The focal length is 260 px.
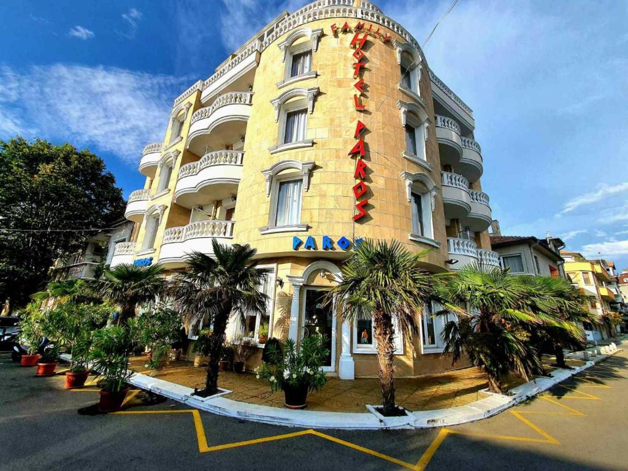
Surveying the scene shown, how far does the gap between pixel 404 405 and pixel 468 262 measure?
31.1 feet

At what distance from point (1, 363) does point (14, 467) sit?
1309cm

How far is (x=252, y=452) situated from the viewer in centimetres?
461

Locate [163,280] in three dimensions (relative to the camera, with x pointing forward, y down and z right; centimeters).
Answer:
(1208, 210, -700)

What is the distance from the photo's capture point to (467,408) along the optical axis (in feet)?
22.1

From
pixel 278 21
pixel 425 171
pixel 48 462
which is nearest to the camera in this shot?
pixel 48 462

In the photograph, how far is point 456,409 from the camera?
260 inches

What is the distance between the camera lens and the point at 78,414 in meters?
6.05

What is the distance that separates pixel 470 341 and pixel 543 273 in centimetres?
2373

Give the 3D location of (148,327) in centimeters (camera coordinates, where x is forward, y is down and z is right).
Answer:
(912, 324, -582)

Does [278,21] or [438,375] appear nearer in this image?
[438,375]

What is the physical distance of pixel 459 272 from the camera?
29.2 feet

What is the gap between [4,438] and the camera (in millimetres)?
4844

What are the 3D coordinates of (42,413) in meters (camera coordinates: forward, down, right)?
(6.08, 4.17, -6.35)

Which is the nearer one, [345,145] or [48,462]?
[48,462]

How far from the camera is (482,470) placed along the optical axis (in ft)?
13.9

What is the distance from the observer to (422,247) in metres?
11.6

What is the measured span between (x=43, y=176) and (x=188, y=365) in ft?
83.4

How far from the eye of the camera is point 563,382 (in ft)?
34.9

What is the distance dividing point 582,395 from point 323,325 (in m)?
9.10

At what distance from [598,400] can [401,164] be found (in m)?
10.7

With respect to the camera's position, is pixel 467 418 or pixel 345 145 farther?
pixel 345 145

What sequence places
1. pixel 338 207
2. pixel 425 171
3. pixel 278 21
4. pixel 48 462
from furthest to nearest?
pixel 278 21 > pixel 425 171 > pixel 338 207 > pixel 48 462
